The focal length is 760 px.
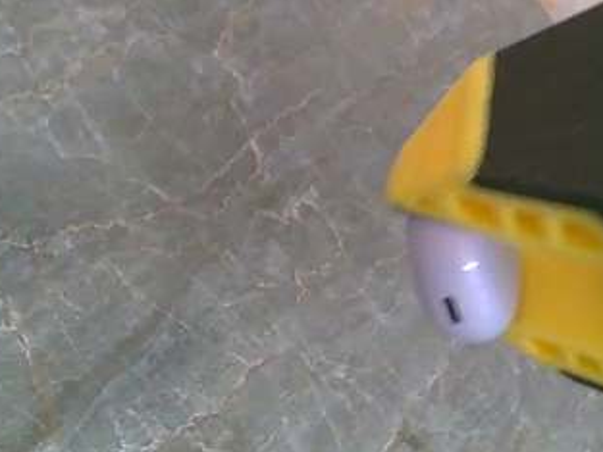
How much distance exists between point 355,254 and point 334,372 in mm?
55

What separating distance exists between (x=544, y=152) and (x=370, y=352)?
16.8 cm

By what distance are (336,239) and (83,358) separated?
12.2cm

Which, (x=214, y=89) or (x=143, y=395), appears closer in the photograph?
(x=143, y=395)

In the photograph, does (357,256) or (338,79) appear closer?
(357,256)

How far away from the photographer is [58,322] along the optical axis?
0.229 m

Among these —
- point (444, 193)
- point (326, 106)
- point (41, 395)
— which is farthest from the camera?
point (326, 106)

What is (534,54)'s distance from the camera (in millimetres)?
163

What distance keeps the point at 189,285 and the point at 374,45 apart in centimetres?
19.7

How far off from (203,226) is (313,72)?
115 mm

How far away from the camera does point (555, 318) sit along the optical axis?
8.05 inches

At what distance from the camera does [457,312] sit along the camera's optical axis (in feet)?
0.601

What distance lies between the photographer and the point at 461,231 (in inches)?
7.01

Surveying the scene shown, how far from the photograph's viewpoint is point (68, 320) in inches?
9.09

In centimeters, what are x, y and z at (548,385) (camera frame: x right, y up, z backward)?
(11.7, -7.5, -36.2)

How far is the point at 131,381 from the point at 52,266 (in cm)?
4.2

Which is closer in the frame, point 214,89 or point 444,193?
point 444,193

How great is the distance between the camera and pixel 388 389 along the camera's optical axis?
11.75 inches

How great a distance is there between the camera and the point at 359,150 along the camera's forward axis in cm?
35.2

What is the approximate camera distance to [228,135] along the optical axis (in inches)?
11.99

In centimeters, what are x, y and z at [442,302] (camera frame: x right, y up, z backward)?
(3.4, -1.8, -18.3)

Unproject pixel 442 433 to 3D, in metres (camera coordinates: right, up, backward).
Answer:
(0.056, -0.082, -0.306)

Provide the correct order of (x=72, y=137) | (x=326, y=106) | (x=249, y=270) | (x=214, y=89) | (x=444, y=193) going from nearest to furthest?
1. (x=444, y=193)
2. (x=72, y=137)
3. (x=249, y=270)
4. (x=214, y=89)
5. (x=326, y=106)
